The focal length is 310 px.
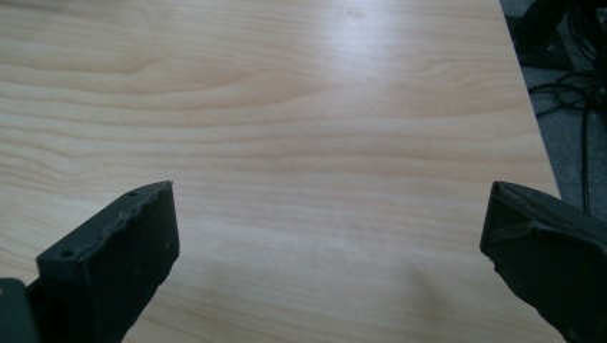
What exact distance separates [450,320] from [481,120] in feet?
0.318

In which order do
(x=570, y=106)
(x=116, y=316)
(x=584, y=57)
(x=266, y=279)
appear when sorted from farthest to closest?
1. (x=584, y=57)
2. (x=570, y=106)
3. (x=266, y=279)
4. (x=116, y=316)

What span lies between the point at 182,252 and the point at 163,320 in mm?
24

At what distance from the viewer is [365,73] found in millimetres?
168

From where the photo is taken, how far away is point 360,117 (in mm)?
152

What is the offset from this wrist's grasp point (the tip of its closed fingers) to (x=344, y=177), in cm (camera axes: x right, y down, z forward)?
(0.9, -0.4, 2.2)

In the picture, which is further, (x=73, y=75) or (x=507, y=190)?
(x=73, y=75)

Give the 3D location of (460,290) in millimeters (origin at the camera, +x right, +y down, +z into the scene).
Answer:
(57, 44, 113)

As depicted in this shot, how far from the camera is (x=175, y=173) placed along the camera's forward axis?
13.4 cm

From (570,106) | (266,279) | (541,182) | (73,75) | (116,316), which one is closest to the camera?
(116,316)

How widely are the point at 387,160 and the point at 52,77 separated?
175 millimetres

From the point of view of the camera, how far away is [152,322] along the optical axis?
10.4cm

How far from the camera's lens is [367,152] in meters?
0.142

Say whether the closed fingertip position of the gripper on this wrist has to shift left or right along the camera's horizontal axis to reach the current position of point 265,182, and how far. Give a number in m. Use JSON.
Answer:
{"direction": "left", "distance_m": 0.025}

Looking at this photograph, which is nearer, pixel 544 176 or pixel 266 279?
pixel 266 279

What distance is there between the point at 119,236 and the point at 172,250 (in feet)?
0.075

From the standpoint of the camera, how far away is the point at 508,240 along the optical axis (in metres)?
0.076

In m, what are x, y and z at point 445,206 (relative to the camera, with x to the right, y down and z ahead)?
(0.060, 0.015, 0.129)

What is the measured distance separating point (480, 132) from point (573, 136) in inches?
48.85

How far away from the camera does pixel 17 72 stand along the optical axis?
0.532ft

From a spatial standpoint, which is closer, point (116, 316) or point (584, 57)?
point (116, 316)

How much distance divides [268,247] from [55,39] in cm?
17.5

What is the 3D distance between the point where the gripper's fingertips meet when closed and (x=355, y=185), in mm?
25

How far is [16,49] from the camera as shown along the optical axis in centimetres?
17.1

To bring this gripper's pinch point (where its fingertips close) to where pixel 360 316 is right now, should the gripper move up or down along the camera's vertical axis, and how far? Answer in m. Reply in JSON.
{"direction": "down", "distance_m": 0.044}

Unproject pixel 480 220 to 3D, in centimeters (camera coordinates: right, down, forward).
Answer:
(7.2, 2.0, 12.7)

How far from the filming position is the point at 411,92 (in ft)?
0.530
